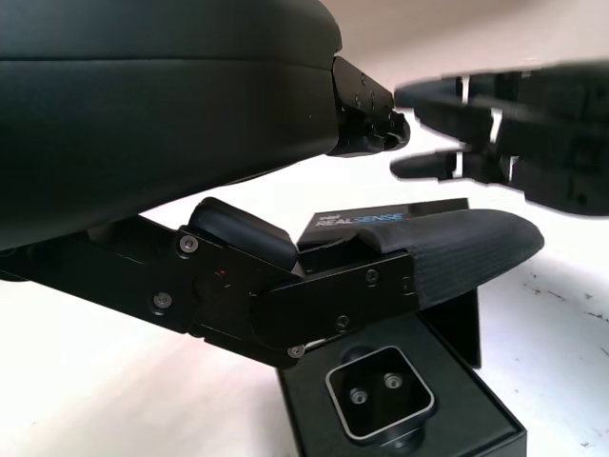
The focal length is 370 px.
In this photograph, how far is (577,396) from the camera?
0.188 m

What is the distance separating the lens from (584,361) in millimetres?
201

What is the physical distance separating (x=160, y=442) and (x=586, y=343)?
0.253 m

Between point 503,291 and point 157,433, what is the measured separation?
24.0 cm

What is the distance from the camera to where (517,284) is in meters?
0.251

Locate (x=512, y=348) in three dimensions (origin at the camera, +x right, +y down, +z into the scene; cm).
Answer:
(12.2, 7.2, 21.6)

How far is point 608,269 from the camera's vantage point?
24.0 cm

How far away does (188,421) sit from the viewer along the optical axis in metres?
0.229

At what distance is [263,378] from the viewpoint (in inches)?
9.49

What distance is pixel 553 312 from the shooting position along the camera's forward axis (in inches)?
8.91

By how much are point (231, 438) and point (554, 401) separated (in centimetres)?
17.4

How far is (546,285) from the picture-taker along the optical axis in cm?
24.3

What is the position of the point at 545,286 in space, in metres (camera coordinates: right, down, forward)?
(0.159, 0.040, 0.243)

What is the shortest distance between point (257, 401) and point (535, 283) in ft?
0.644

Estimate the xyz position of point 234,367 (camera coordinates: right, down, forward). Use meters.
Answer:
(-0.047, 0.097, 0.254)

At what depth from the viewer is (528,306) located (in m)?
0.235
